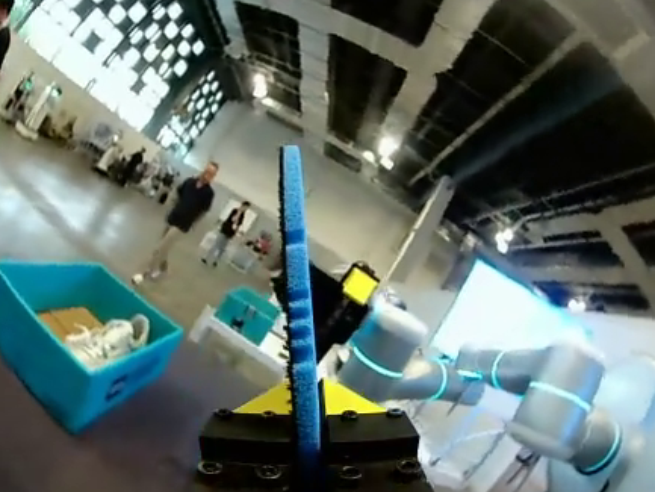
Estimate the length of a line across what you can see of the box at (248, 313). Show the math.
True size ~ 27.3 cm
Opposite edges: (226, 298), (271, 328)
Size in the image = sqrt((271 - 226)**2 + (328 - 298)**2) = 54 px
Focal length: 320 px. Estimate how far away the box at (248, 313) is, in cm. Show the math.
Distance = focal length * true size / size in the image = 320 * 27.3 / 54 = 161.8 cm
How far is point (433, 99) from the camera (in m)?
5.639
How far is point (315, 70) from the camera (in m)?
6.706
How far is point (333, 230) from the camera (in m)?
7.955
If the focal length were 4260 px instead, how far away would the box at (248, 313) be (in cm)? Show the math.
Distance = focal length * true size / size in the image = 4260 * 27.3 / 54 = 2153.7 cm
